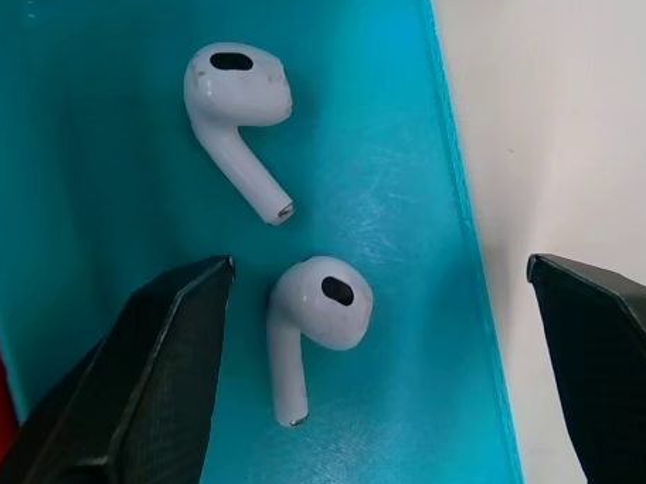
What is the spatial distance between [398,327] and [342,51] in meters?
0.057

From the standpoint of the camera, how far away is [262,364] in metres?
0.113

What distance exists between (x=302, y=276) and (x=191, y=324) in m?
0.027

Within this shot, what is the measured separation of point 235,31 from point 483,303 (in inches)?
2.92

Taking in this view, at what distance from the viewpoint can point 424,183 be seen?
112 millimetres

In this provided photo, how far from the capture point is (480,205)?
4.57 inches

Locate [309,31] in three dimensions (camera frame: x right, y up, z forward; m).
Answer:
(-0.003, 0.041, 0.106)

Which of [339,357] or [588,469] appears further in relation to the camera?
[339,357]

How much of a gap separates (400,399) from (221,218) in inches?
2.07

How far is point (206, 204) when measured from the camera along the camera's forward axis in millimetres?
107

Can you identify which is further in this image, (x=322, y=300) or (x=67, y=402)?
(x=322, y=300)

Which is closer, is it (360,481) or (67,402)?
(67,402)

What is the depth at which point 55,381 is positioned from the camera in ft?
0.286

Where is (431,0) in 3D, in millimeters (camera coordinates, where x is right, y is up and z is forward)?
(22, 49, 109)

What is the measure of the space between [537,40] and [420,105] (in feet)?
0.098

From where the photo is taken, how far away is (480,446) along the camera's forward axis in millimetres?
121

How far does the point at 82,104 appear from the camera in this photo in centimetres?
10.5

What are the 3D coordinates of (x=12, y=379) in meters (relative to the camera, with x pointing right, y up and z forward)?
(-0.043, -0.019, 0.079)

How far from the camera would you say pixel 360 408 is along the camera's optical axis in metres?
0.117

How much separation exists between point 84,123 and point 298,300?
0.052 metres

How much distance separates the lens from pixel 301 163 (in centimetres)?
10.9
